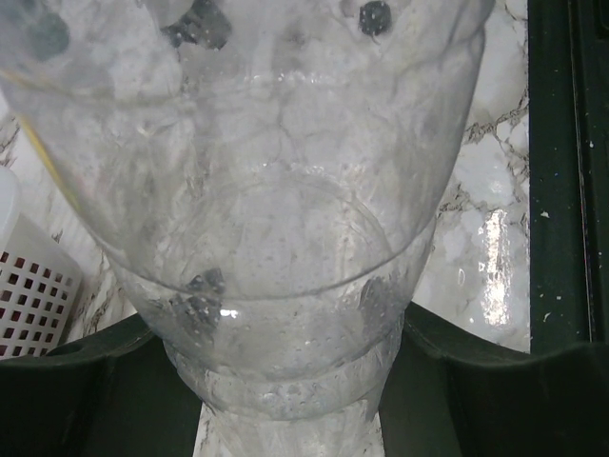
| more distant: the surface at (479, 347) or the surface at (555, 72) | surface at (555, 72) |
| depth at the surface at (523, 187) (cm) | 26 |
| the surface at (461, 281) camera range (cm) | 24 |
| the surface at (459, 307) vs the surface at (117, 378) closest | surface at (117, 378) |
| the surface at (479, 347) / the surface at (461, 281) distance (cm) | 18 |
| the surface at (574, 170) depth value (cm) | 26 |
